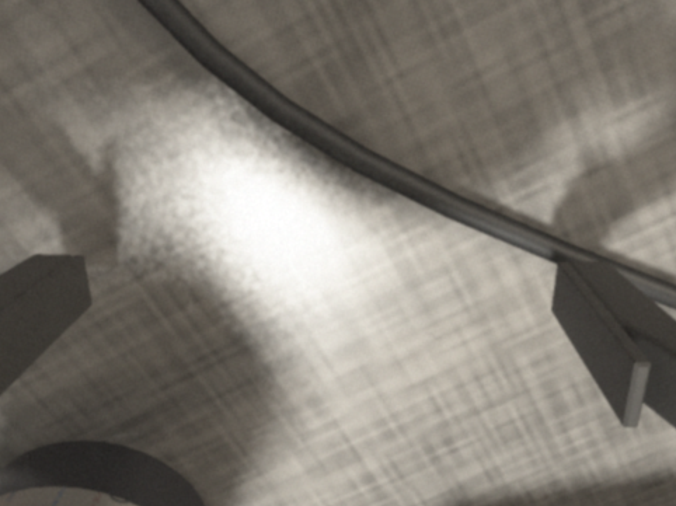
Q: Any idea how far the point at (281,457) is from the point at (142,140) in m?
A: 0.088 metres.
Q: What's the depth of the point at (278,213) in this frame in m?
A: 0.125 metres.
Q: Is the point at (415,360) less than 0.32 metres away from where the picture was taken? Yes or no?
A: Yes.
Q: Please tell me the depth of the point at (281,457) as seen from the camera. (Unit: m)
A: 0.152 metres.
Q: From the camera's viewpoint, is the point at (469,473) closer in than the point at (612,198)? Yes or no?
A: No.
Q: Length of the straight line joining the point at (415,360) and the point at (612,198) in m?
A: 0.060 metres.
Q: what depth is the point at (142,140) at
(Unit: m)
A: 0.119 metres.
